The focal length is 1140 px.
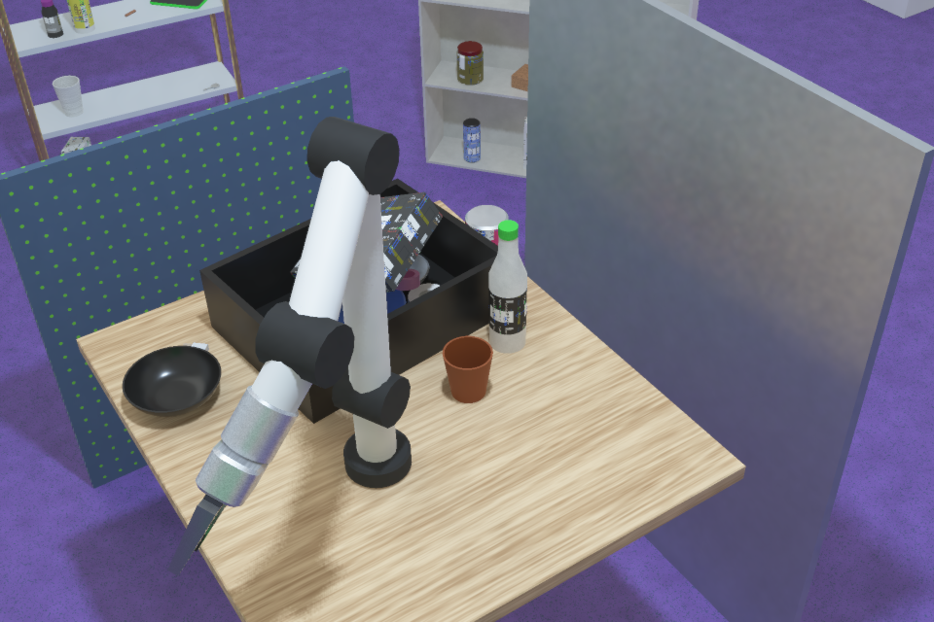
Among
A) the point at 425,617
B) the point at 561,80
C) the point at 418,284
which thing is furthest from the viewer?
the point at 561,80

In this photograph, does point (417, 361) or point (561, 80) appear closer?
point (417, 361)

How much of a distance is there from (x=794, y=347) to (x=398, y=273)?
2.064 ft

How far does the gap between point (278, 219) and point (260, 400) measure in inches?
49.71

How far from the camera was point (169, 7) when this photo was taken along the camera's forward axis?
127.90 inches

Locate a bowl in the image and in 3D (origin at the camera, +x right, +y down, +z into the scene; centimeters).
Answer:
(171, 381), at (-46.5, 11.1, 179.0)

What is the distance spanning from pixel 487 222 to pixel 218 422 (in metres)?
0.558

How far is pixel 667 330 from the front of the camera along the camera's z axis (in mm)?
2062

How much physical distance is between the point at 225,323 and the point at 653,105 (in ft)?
2.558

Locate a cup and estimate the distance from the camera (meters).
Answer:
(468, 358), 1.762 meters

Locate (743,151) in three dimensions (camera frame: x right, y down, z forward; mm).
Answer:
(416, -241, 1711)

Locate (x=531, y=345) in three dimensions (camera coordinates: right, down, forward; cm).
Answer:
(10.5, 5.6, 184.6)

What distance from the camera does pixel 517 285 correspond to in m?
1.746

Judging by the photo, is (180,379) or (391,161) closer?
(391,161)

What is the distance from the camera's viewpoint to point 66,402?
2.387 metres

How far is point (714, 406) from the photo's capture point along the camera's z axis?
6.644ft

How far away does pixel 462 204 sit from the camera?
339.4 cm

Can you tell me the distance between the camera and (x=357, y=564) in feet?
4.974

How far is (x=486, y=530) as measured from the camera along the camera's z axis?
1556 millimetres
